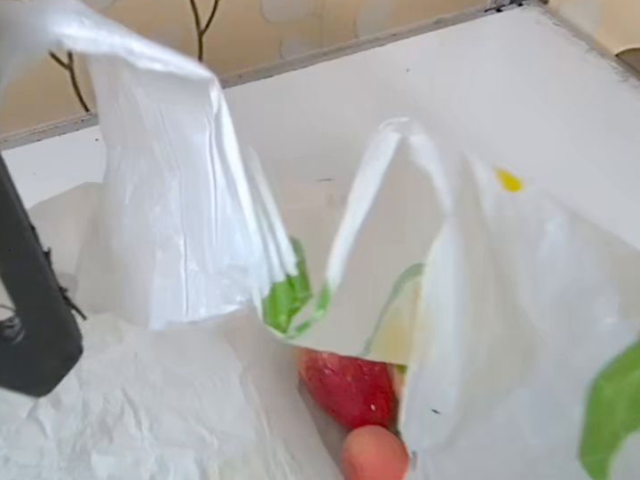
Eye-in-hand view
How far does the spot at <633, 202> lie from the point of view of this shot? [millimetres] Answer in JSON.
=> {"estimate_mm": 545}
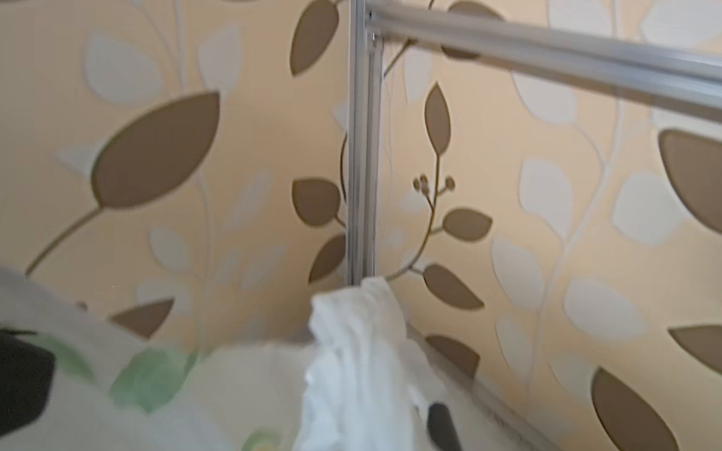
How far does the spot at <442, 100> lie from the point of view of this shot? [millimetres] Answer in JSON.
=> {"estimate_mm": 488}
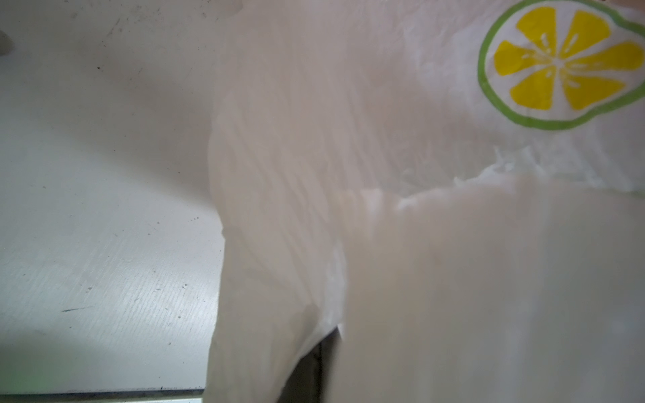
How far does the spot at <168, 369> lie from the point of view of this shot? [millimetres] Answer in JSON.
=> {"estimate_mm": 220}
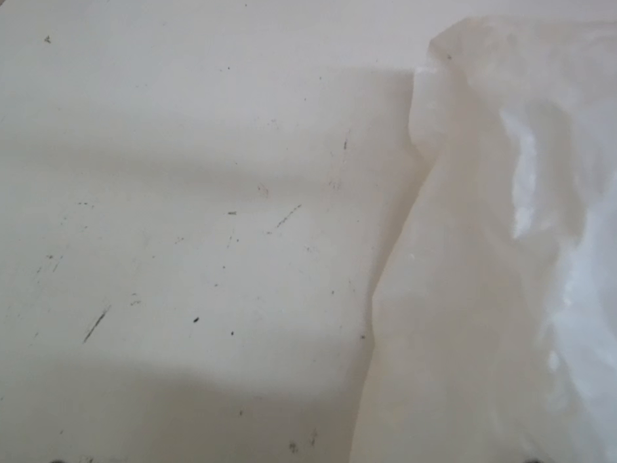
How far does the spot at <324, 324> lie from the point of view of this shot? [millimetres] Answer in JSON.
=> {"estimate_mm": 155}
